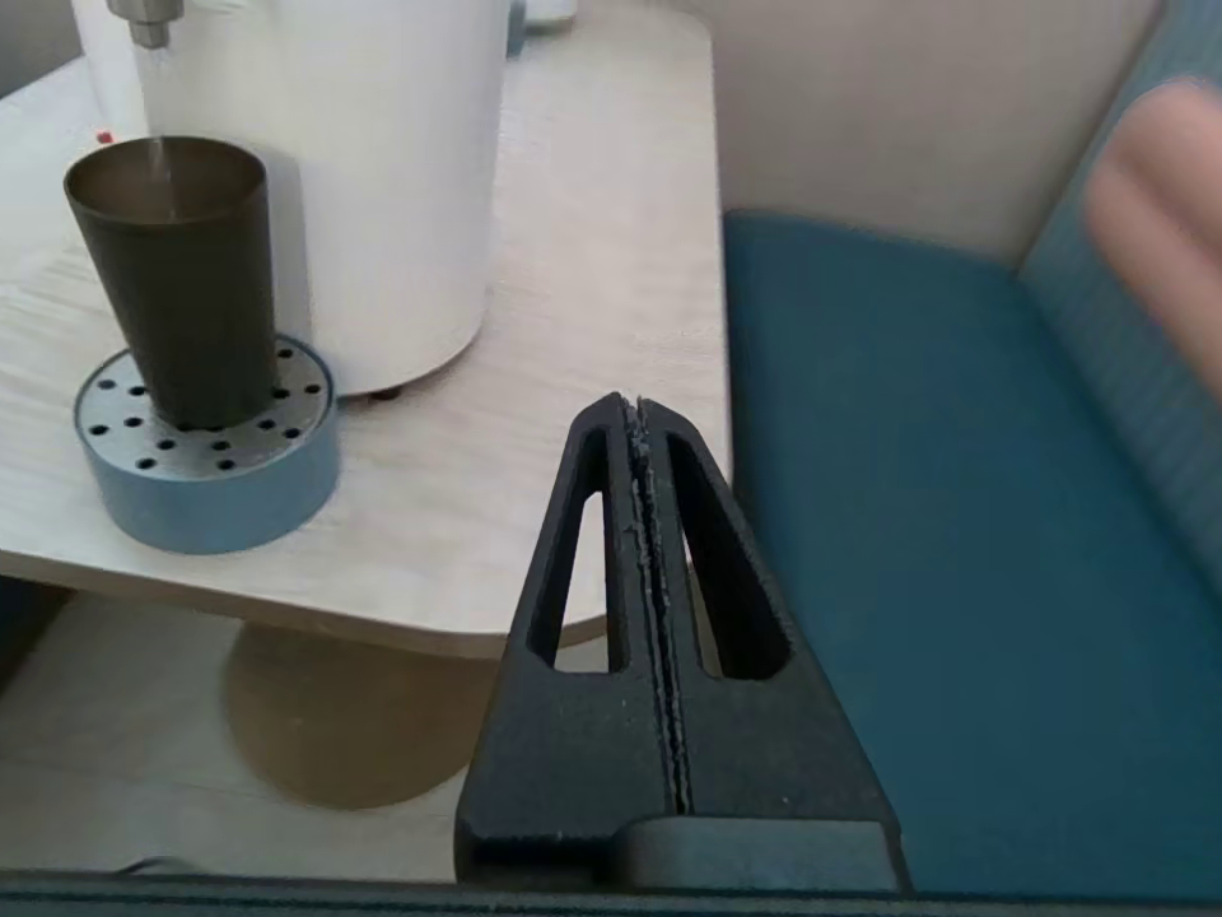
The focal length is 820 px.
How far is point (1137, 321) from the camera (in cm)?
112.7
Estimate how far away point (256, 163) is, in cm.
34.7
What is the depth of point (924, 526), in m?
0.898
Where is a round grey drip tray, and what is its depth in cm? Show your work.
Pixel: (206, 465)
Opposite edges: (88, 460), (337, 435)
Size in the image = sqrt((337 - 88)^2 + (460 - 435)^2) = 250 px
Actual size ≈ 11.2 cm
Distance = focal length * actual size / size in the image = 820 * 11.2 / 250 = 36.7 cm
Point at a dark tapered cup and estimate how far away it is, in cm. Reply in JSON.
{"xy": [177, 279], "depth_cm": 32.9}
